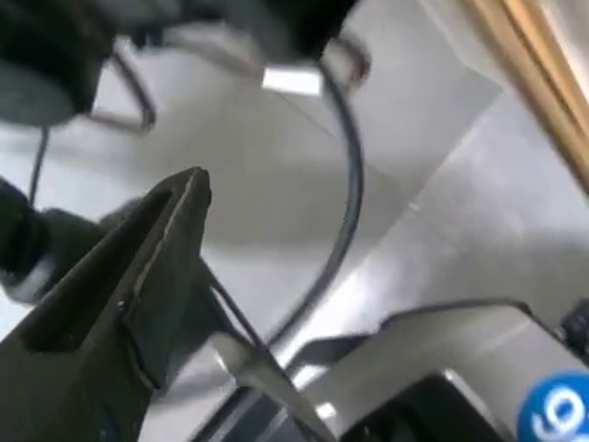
What's the camera's distance to point [480, 139]? Use centimeters. Say it as you would aloud.
Eighty-five centimetres.
How far does point [522, 123] lie from the point of view of this shot? Use centimeters. Say it as you would aloud.
Eighty-one centimetres.
Calculate the distance from point [432, 169] to point [454, 73]. Use centimeters. Say it as you would aloud.
Sixteen centimetres.
Would you say point [352, 290] lies more than 75 centimetres from where the camera is? True or false?
True.
Quick one: depth of point [454, 73]? Use centimeters. Say it as you would aloud.
Seventy-nine centimetres.
What is the depth value of point [432, 169]? Use centimeters. Say it as you would aloud.
Eighty-eight centimetres.
Could you estimate how far point [241, 196] is from the camera? Use centimeters. Say it as you would aloud.
Seventy-five centimetres.
What is the true 3D distance from point [480, 139] to point [241, 196]? Use centimeters. Say it as you would aloud.
Thirty-eight centimetres.
